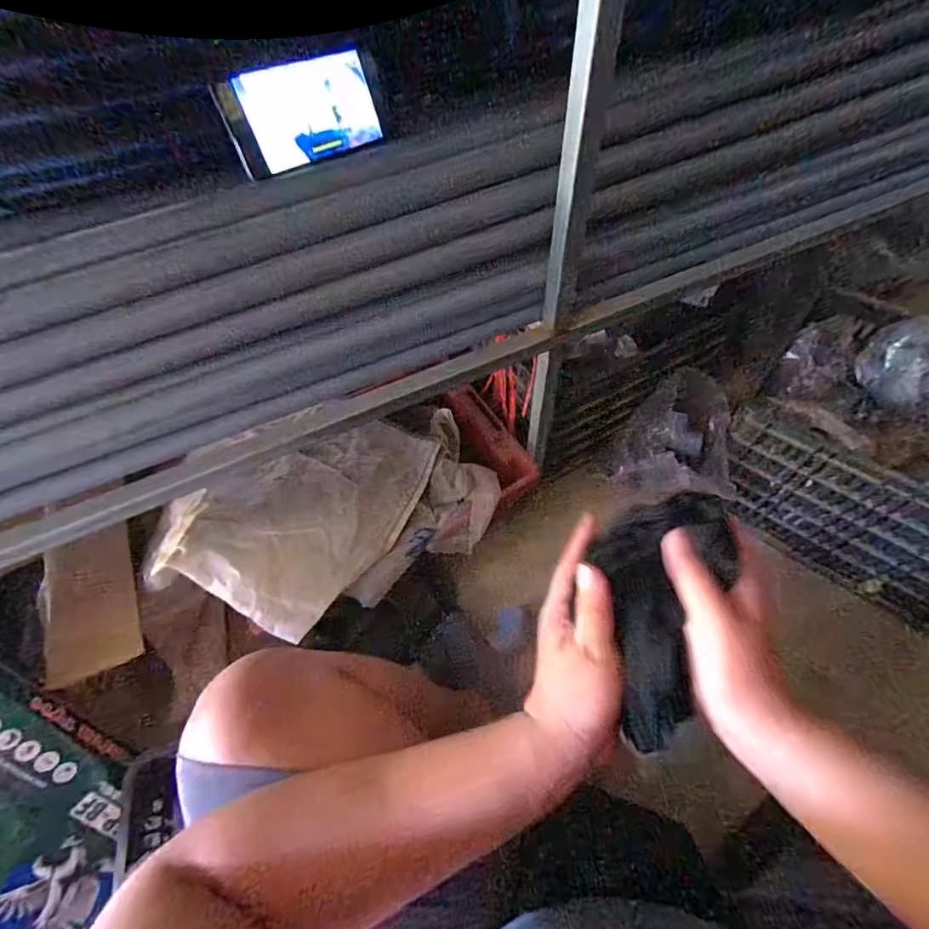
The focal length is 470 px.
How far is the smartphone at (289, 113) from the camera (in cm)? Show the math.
Edge pixels: (226, 128), (369, 84)
Real size across the line of sight ≈ 14.0 cm
Apparent size = √((369 - 226)² + (128 - 84)²) = 150 px
Distance = focal length × real size / apparent size = 470 × 14.0 / 150 = 43.9 cm
